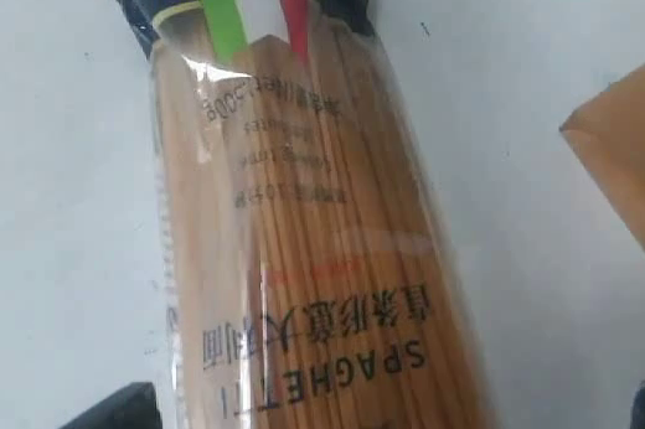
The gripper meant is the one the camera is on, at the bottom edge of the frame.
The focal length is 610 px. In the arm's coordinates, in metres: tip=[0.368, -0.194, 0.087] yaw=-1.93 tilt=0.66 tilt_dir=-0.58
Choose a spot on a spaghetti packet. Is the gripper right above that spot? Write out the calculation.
Spaghetti packet: at (305, 277)
Going straight down, the gripper lands at: (370, 426)
Gap right in the picture ≈ -0.019 m
Gap up in the picture ≈ 0.038 m
Picture right, in the arm's axes = (cos(yaw), sin(yaw)) = (cos(-1.93), sin(-1.93)) = (-0.352, -0.936)
Picture up, in the arm's axes = (-sin(yaw), cos(yaw)) = (0.936, -0.352)
Move = gap right × picture right + gap up × picture up = -0.019 × (-0.352, -0.936) + 0.038 × (0.936, -0.352) = (0.042, 0.004) m
Goal = tip + move = (0.368, -0.194) + (0.042, 0.004) = (0.410, -0.190) m
Length of the move = √(0.042² + 0.004²) = 0.042 m
Lined up (within 0.02 m)? 0.042 ≥ 0.02, so no
